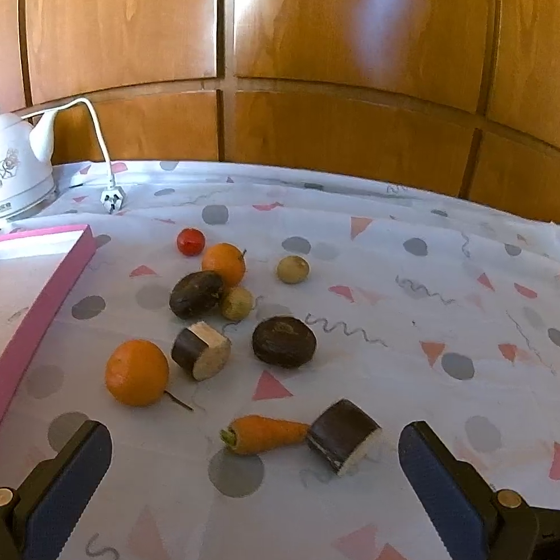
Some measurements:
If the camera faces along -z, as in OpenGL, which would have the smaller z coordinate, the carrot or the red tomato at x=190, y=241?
The red tomato.
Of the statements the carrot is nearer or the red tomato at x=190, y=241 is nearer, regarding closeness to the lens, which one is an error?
The red tomato is nearer.
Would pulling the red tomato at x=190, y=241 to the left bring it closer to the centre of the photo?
No.
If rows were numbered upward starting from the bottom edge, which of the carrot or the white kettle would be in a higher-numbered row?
The white kettle.
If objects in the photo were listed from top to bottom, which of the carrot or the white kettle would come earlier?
The white kettle.
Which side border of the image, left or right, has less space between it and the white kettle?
Left.
